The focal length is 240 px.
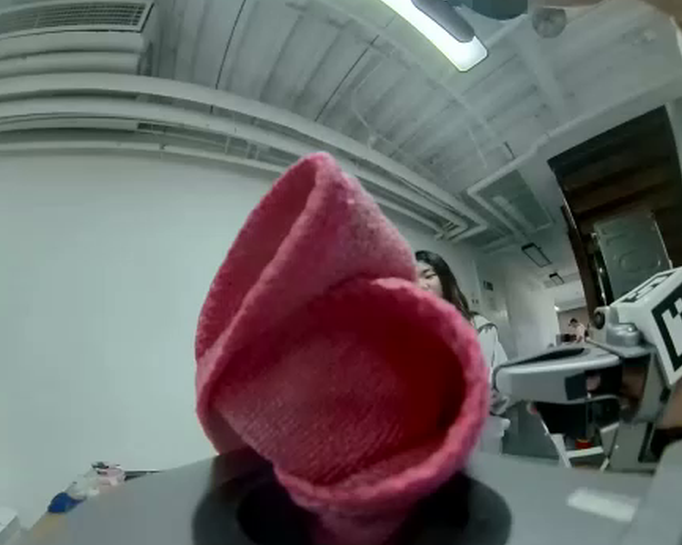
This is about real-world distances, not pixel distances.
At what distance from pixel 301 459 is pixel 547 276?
18.887 feet

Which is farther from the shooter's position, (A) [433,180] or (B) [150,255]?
(A) [433,180]

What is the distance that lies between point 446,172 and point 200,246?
2.170m

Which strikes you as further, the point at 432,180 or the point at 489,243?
the point at 489,243

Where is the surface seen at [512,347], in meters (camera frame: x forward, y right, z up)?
(3.062, 2.653, -1.054)

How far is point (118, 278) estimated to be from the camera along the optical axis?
3.287 ft

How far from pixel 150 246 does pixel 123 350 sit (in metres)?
0.590

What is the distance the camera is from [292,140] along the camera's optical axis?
4.797ft

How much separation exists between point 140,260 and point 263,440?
1507 millimetres

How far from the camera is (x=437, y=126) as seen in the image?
5.654 ft

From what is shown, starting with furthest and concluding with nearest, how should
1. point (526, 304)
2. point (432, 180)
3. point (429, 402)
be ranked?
point (526, 304), point (432, 180), point (429, 402)

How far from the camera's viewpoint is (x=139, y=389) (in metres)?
0.874

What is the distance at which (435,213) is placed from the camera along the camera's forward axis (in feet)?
8.060

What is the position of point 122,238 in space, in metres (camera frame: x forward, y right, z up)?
(1.070, -1.227, 0.243)

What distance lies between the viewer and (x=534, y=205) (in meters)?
2.309

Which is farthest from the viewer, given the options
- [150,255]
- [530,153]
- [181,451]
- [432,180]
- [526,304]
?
[526,304]

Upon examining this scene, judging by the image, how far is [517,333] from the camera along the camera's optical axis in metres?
3.301

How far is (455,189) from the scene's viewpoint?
2.347m

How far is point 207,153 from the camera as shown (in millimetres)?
1389

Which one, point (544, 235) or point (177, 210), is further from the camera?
point (544, 235)

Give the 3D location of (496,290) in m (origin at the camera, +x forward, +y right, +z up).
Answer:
(3.210, 2.338, -0.204)

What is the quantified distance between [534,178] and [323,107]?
2.026 meters

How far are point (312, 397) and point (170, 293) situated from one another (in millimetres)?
1413
